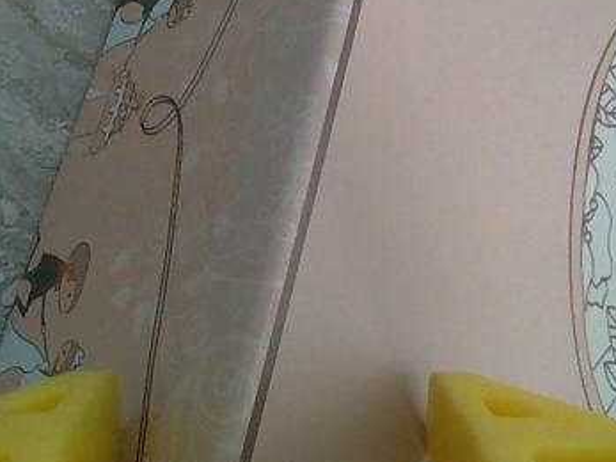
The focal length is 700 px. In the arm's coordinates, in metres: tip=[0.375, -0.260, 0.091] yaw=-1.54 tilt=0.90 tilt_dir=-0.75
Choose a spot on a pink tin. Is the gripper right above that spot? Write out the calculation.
Pink tin: pixel (467, 77)
Going straight down, the gripper lands at: (264, 406)
Offset right in the image ≈ 0.025 m
Offset up in the image ≈ 0.046 m
Image right, in the arm's axes = (cos(yaw), sin(yaw)) = (cos(-1.54), sin(-1.54)) = (0.031, -1.000)
Image up, in the arm's axes = (-sin(yaw), cos(yaw)) = (1.000, 0.031)
Move = offset right · image right + offset up · image up = 0.025 · (0.031, -1.000) + 0.046 · (1.000, 0.031) = (0.047, -0.024) m
New position = tip + move = (0.375, -0.260) + (0.047, -0.024) = (0.422, -0.284) m
Length of the move = √(0.047² + (-0.024)²) = 0.053 m
Lined up (within 0.02 m)? 0.053 ≥ 0.02, so no
